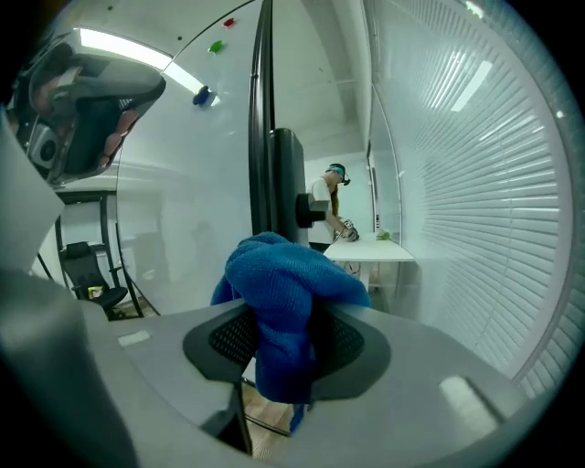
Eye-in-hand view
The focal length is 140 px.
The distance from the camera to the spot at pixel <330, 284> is 3 inches.
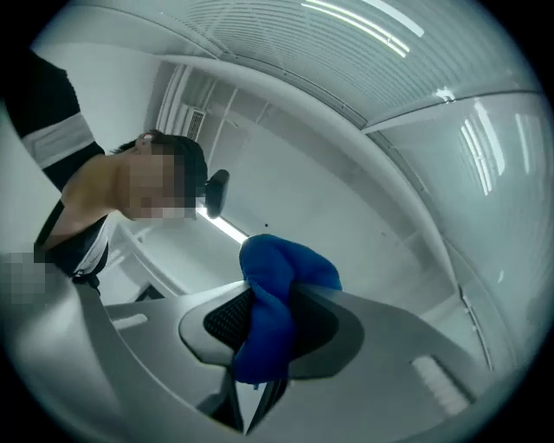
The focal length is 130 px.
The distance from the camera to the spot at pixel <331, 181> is 55 inches.
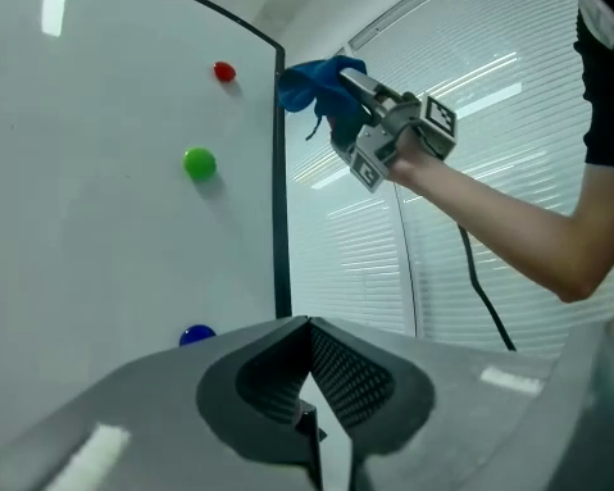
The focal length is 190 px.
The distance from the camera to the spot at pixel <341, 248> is 28 inches.
